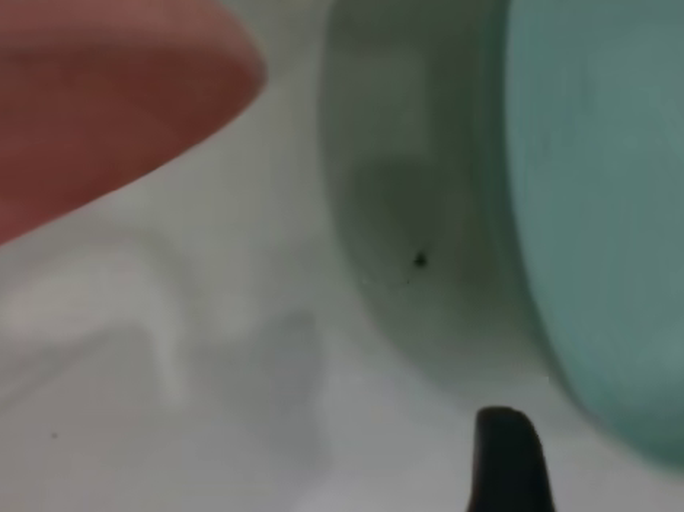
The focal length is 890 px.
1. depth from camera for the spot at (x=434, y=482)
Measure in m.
0.290 meters.
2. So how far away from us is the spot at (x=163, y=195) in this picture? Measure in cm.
Depth: 25.0 centimeters.
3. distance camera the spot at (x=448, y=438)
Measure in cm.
Around 29.3 centimeters.
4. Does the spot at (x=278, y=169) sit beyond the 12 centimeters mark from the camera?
Yes.
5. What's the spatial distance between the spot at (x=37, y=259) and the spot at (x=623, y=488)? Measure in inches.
Close to 8.8 inches.
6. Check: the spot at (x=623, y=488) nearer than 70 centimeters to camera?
Yes.
